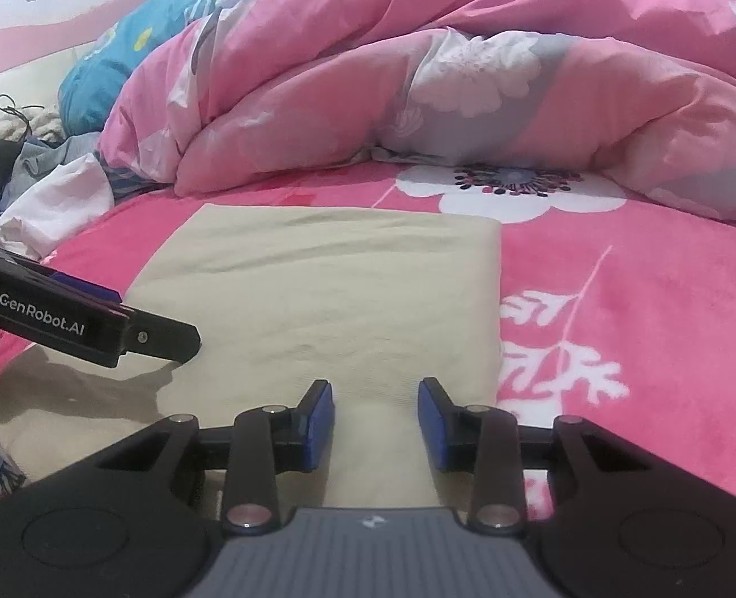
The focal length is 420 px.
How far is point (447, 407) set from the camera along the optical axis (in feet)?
0.349

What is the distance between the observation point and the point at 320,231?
0.257 m

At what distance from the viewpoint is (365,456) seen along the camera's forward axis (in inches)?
5.19

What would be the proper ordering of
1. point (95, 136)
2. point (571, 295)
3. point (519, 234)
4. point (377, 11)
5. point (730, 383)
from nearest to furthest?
point (730, 383)
point (571, 295)
point (519, 234)
point (377, 11)
point (95, 136)

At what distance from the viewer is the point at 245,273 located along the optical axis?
235 millimetres

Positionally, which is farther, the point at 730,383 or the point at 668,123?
the point at 668,123

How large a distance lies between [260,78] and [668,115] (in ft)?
1.427

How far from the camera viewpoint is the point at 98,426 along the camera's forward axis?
141mm

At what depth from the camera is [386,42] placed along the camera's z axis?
38.4 centimetres

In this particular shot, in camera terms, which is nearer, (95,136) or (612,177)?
(612,177)

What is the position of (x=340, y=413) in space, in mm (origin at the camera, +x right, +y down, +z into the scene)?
(-10, 40, 146)

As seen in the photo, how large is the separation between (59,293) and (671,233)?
0.389 meters

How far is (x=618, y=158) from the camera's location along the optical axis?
1.139 feet

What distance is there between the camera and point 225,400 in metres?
0.153

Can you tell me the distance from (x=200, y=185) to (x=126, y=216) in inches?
4.88

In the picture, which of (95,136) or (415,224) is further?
(95,136)

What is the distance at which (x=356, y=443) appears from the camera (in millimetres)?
136

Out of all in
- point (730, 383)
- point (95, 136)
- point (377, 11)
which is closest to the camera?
point (730, 383)

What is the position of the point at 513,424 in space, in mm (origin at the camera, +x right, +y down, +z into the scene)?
(32, 28, 89)

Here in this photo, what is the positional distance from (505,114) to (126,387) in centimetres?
37.3

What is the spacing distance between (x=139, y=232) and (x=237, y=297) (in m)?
0.332

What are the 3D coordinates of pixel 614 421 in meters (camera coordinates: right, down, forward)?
(0.102, 0.051, 0.149)

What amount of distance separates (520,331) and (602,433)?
13.4 centimetres
